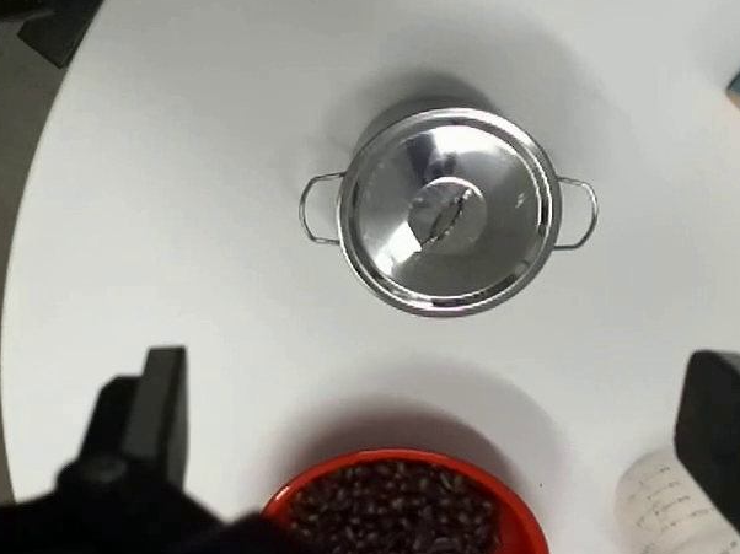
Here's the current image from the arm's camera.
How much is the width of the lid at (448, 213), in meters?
0.096 m
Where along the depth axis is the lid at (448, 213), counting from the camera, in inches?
16.1 in
